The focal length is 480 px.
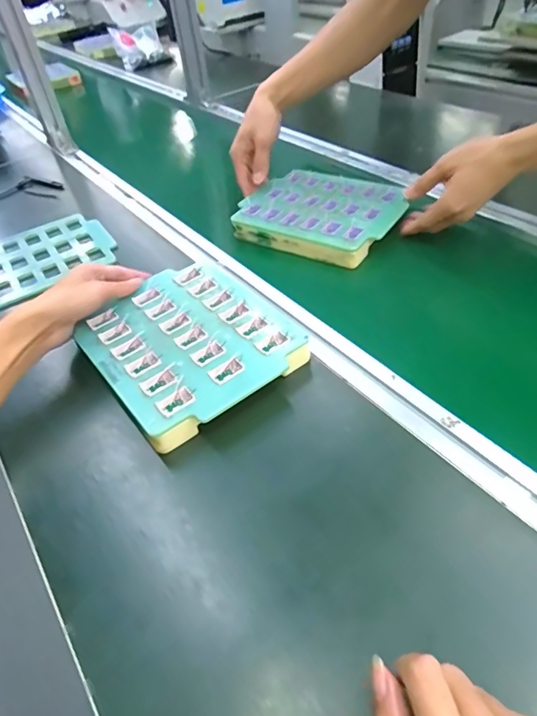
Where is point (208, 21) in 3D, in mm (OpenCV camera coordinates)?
(-172, -967, 1376)

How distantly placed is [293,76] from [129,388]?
1.809 feet

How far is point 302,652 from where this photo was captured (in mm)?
300

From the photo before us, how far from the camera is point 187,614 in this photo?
0.325 m

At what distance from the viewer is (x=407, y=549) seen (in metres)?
0.352

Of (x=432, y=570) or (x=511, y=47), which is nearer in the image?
(x=432, y=570)

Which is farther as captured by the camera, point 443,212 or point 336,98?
point 336,98

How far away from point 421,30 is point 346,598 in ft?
3.955

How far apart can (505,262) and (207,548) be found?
1.562 feet

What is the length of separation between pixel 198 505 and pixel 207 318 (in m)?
0.196

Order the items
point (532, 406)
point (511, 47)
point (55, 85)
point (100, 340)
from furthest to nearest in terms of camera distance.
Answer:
point (55, 85) → point (511, 47) → point (532, 406) → point (100, 340)

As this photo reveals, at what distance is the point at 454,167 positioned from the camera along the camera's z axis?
556 mm

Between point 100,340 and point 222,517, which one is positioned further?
point 100,340

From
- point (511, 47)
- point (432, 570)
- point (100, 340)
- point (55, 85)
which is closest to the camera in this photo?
point (432, 570)

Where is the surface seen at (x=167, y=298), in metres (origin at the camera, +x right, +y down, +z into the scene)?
(-0.112, -0.065, 0.529)

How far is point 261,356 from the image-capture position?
1.494 feet

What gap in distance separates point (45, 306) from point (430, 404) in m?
0.372

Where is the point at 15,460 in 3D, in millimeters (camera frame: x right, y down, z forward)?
(-243, 98, 459)

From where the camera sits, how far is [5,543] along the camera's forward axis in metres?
1.057

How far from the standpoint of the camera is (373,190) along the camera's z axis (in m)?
0.686

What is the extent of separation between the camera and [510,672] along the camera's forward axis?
0.294 m

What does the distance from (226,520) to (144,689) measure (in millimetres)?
118

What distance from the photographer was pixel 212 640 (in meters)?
0.313
